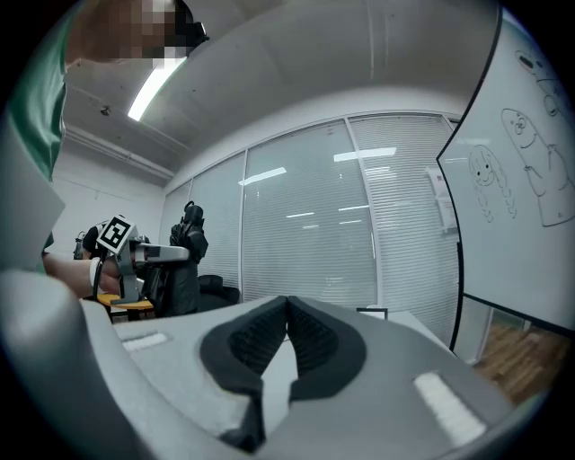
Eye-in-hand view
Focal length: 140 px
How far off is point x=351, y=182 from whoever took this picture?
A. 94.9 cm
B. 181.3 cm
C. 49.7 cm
A.
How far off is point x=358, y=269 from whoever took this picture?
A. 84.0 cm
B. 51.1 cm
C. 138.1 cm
A.
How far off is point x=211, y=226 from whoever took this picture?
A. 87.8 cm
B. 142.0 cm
B.
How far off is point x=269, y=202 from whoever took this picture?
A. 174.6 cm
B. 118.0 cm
B.
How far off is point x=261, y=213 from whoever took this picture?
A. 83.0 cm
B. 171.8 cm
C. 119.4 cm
C.
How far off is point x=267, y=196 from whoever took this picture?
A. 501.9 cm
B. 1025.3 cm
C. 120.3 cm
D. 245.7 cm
C.
